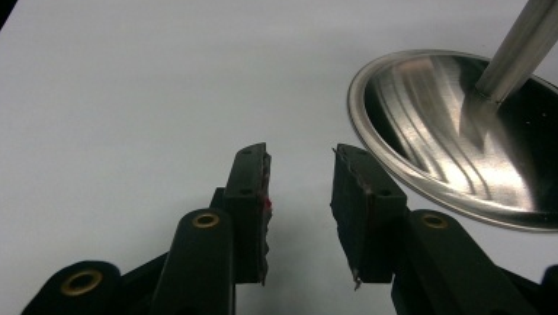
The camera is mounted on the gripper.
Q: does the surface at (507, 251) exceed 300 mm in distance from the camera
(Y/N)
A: N
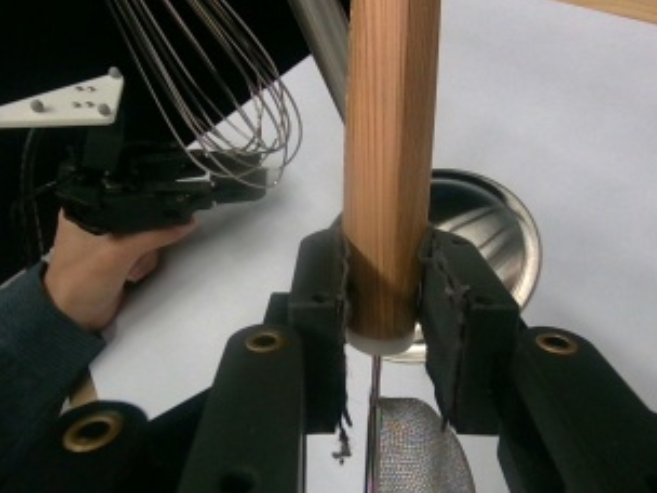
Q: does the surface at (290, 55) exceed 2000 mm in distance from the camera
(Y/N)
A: N
